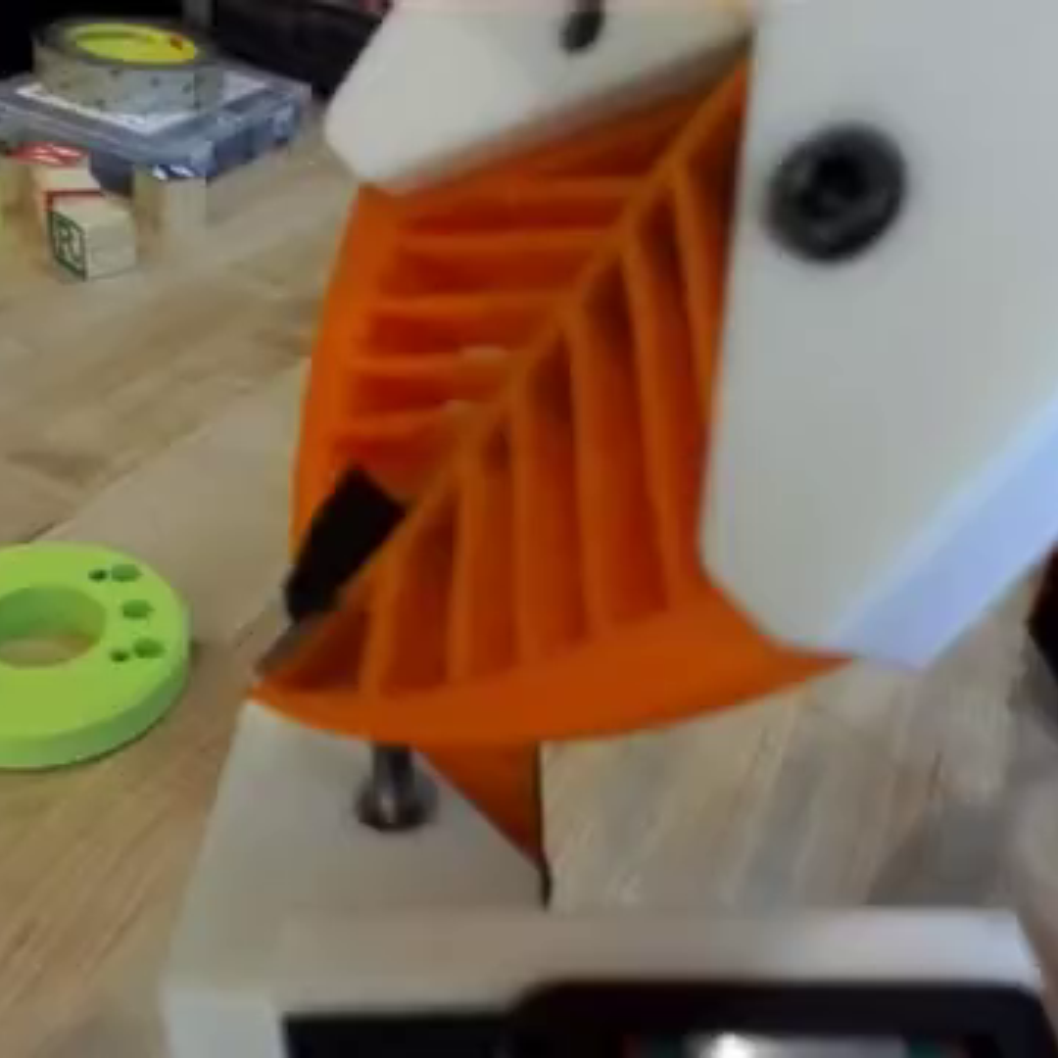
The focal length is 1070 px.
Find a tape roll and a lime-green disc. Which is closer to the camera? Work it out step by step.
Tape roll: pixel (124, 63), depth ~ 64.9 cm
Lime-green disc: pixel (33, 648), depth ~ 35.4 cm
Comparison: 35.4 < 64.9
Closer: lime-green disc
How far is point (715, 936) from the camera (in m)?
0.084
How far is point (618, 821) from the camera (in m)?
0.348
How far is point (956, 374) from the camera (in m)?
0.085
